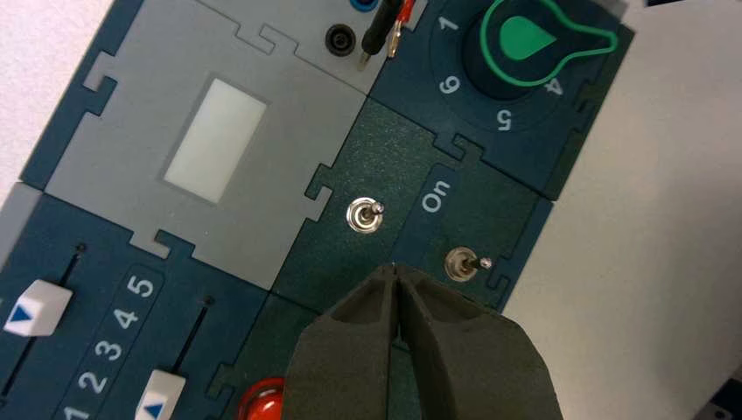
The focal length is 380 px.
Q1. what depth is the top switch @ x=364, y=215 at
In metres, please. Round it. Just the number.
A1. 0.18

